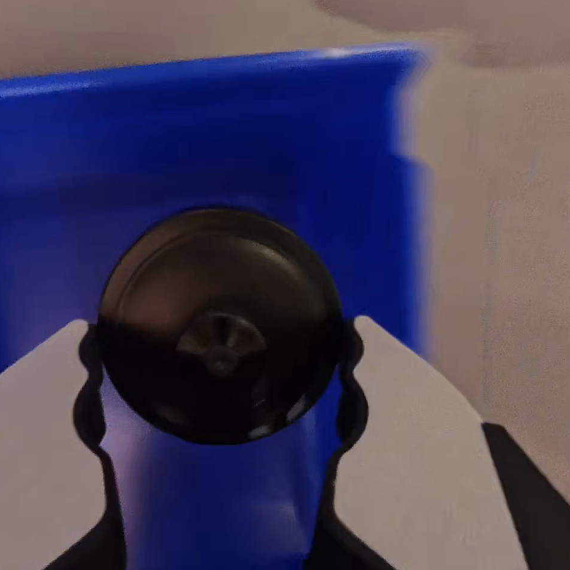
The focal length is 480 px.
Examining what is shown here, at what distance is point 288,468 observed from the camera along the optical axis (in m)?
0.274

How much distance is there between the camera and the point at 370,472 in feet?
0.255

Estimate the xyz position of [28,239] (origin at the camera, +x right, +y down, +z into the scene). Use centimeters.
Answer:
(-12.9, -2.1, 23.1)

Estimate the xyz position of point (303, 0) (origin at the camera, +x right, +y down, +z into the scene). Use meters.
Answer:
(0.005, -0.130, 0.256)

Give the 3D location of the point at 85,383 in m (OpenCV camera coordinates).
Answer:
(-0.042, 0.021, 0.092)

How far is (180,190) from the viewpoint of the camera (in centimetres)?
24.7

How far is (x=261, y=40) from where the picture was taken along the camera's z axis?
253 millimetres

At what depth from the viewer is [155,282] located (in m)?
0.116

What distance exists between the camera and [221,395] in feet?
0.406

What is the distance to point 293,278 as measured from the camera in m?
0.122

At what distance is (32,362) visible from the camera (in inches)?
3.84

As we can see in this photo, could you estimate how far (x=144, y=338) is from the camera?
0.118 metres
